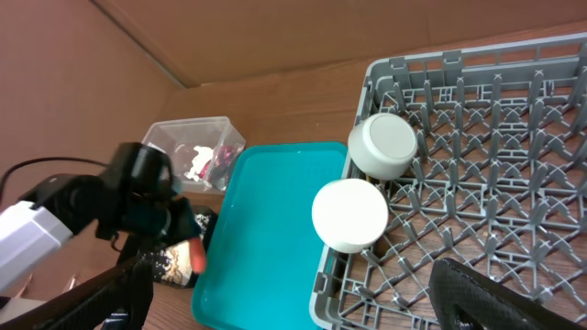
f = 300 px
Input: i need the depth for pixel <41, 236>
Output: Around 327 millimetres
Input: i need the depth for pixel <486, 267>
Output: Around 425 millimetres
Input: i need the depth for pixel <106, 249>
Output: Around 835 millimetres
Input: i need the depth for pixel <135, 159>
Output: Around 427 millimetres
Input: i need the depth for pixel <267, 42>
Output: Around 801 millimetres
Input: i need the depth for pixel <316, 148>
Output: Around 668 millimetres
